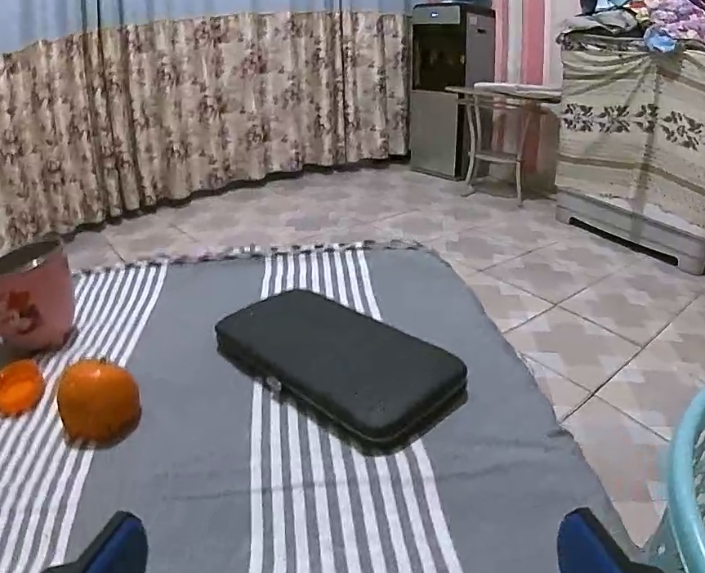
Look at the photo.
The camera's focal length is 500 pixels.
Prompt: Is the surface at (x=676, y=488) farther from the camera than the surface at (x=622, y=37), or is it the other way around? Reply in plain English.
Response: The surface at (x=622, y=37) sits farther back.

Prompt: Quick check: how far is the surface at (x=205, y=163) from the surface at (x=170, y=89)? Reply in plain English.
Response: 0.440 metres

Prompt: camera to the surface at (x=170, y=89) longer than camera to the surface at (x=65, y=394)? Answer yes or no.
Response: Yes

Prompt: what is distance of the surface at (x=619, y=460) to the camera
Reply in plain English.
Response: 0.832 metres, roughly.

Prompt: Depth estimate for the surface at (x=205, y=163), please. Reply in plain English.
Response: About 2.458 metres.

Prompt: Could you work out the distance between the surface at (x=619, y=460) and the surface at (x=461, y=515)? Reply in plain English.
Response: Best guess: 0.822 metres.

